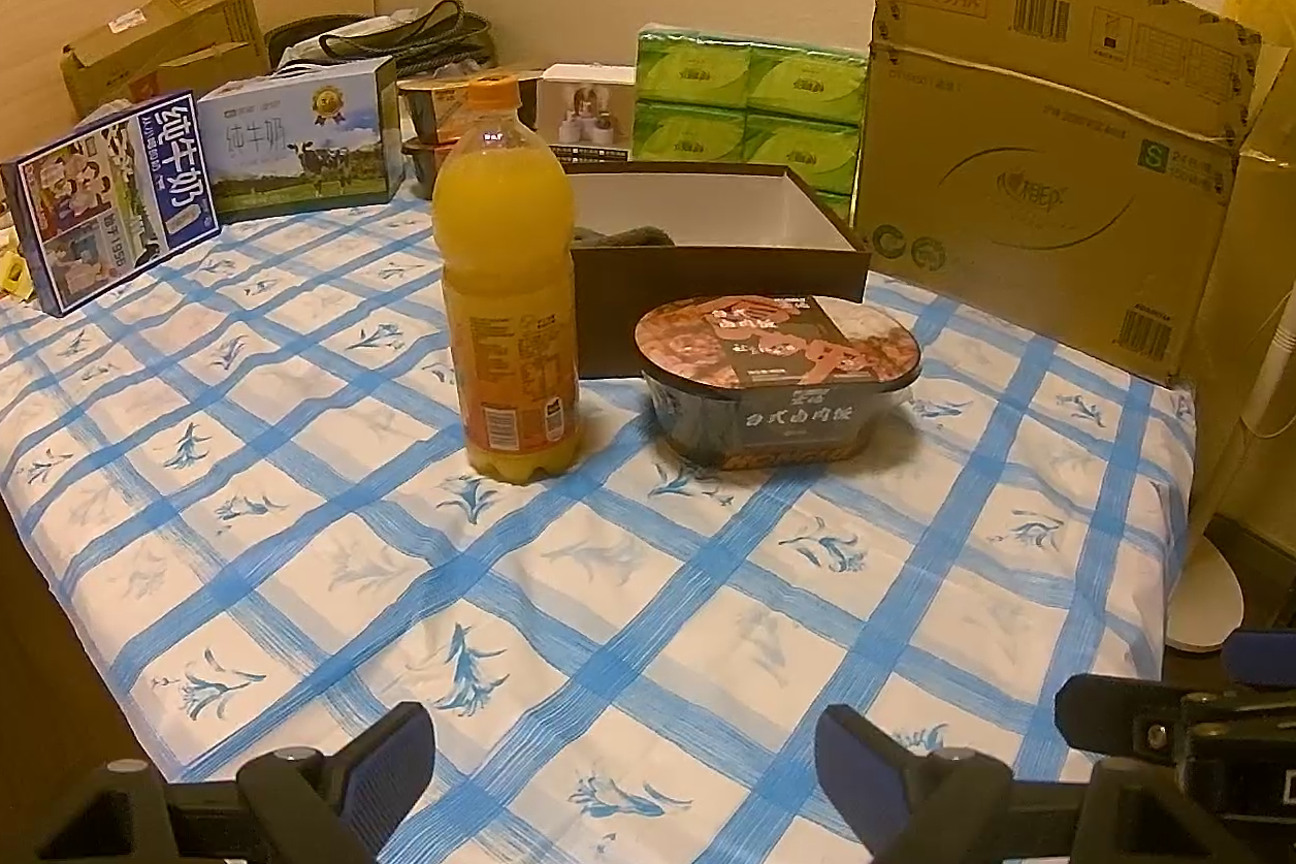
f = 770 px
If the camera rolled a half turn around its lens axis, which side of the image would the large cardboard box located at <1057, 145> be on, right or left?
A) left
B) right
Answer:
A) left
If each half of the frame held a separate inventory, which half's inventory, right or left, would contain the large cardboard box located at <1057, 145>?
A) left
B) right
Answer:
B) right
